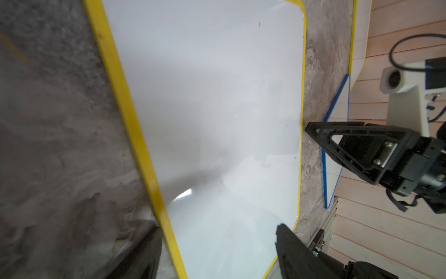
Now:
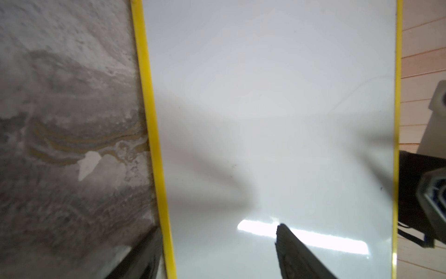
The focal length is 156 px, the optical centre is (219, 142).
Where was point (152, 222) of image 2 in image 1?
moved
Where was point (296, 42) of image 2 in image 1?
out of view
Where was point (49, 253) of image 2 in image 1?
[80, 93]
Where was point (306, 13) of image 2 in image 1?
out of view
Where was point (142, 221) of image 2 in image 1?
moved
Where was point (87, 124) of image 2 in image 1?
moved
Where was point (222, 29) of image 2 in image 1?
out of view
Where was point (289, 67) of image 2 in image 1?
out of view
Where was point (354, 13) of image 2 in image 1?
out of view
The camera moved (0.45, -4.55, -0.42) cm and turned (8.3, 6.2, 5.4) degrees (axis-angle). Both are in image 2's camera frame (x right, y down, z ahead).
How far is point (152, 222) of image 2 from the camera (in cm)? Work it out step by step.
Same point in image 1: it moved, so can't triangulate
Depth by eye ≈ 9.3 cm
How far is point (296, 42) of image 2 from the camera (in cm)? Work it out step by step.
Same point in image 1: out of view, so can't triangulate
Depth by eye ≈ 10.6 cm
